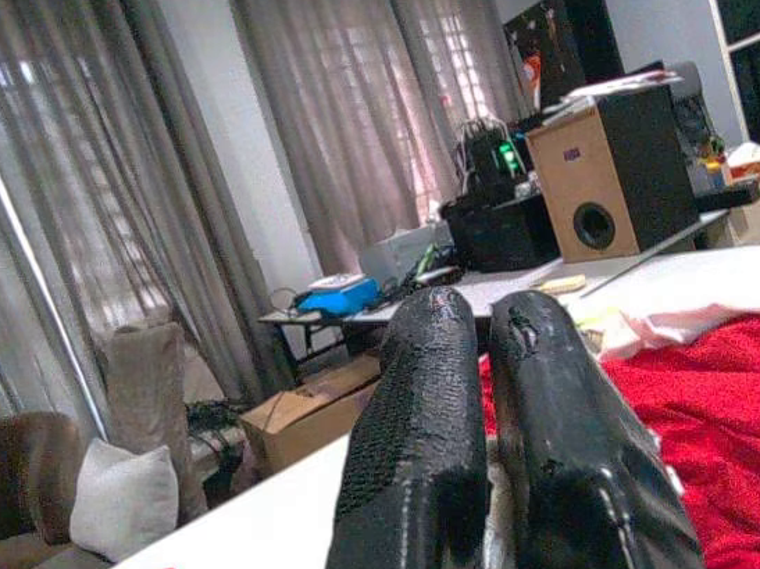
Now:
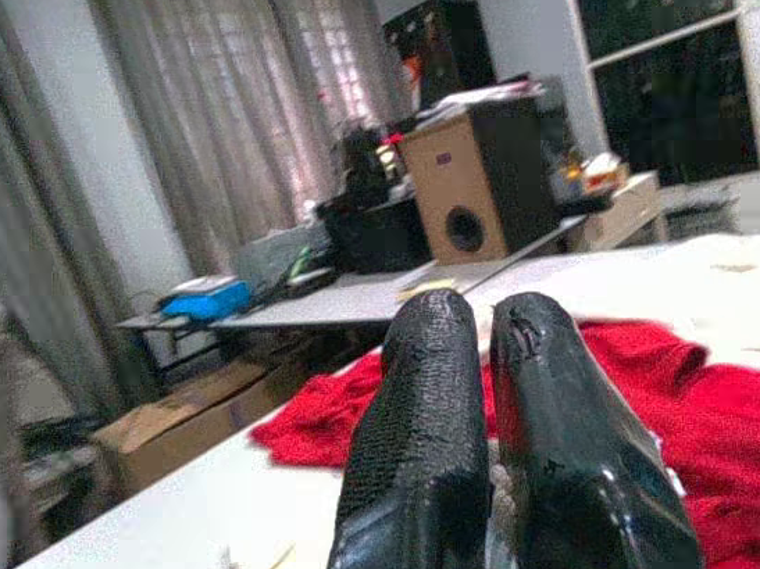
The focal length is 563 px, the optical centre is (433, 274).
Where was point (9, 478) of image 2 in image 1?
[178, 449]
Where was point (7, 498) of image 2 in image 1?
[175, 467]
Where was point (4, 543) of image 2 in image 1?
[176, 504]
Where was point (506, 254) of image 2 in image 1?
[638, 251]
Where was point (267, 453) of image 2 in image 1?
hidden
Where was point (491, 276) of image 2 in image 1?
[621, 274]
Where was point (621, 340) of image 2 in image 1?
out of view
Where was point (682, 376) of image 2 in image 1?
out of view
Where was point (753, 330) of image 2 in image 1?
out of view
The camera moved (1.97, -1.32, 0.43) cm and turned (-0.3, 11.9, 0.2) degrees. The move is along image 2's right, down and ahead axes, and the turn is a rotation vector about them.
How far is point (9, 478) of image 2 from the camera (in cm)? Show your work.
In image 1: (178, 449)
Lens distortion: small
Without the rotation = (178, 449) rotated by (0.3, -11.9, -0.2) degrees = (21, 469)
Shift in x = 21 − 9 = 12 px
Pixels from centre = 21 − 433 = -412 px
Depth = (focal length × move right − pixels from centre × move ahead) ÷ shift = (563 × 1.97 − (-412) × 0.43) ÷ 12 = (1109.11 − (-177.16)) ÷ 12 = 1286.27 ÷ 12 = 107.2 cm
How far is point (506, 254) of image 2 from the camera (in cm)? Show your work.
In image 1: (638, 251)
Lens distortion: small
Without the rotation = (638, 251) rotated by (0.3, -11.9, -0.2) degrees = (513, 249)
Shift in x = 513 − 506 = 7 px, too small to triangulate
Depth by eye ≈ 123.8 cm
